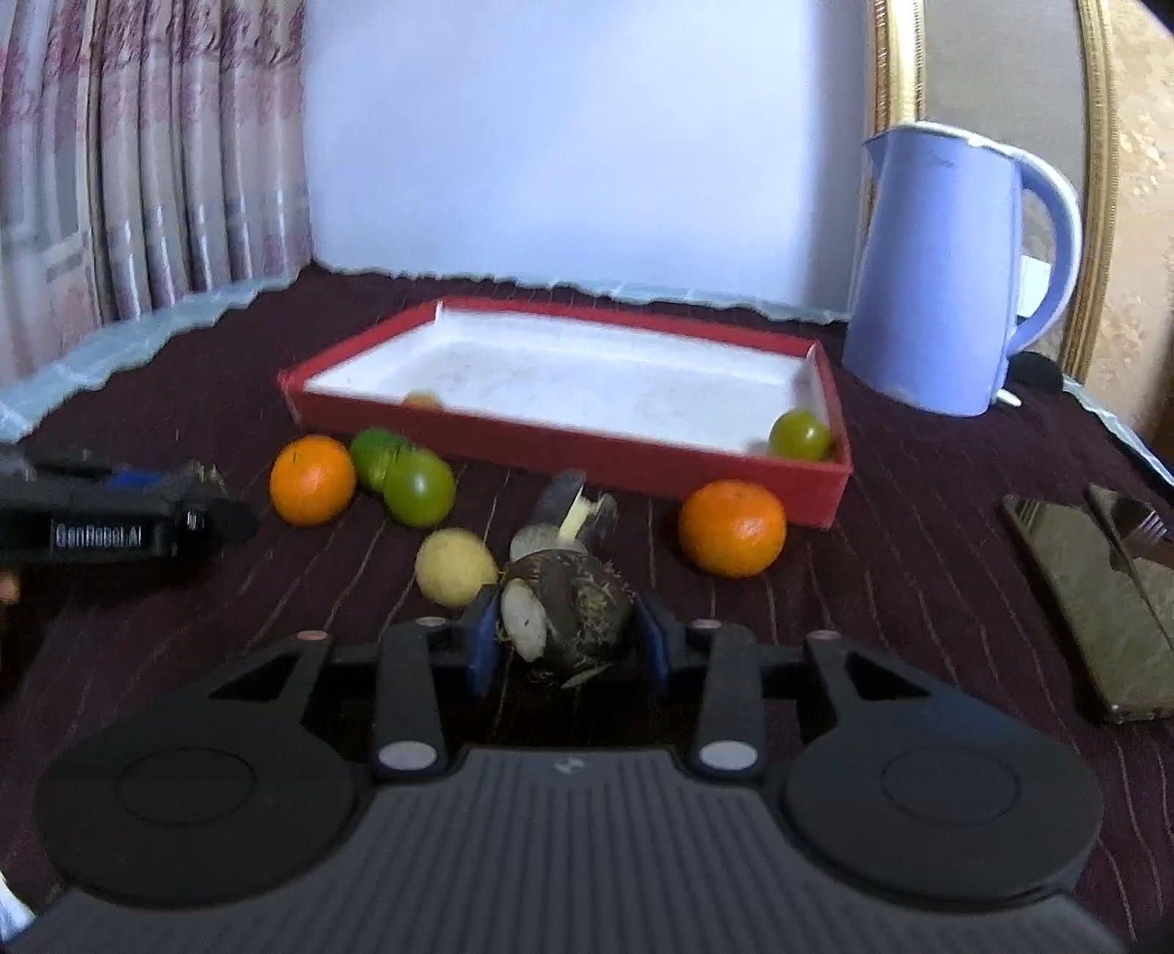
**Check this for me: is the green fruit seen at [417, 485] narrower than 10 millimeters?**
nope

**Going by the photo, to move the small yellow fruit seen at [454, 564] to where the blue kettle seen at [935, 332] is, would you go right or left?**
right

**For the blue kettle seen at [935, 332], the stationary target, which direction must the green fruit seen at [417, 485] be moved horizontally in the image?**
right

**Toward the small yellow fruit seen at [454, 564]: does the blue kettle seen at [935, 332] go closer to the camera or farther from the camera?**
closer

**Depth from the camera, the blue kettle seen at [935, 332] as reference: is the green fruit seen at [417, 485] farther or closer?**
closer

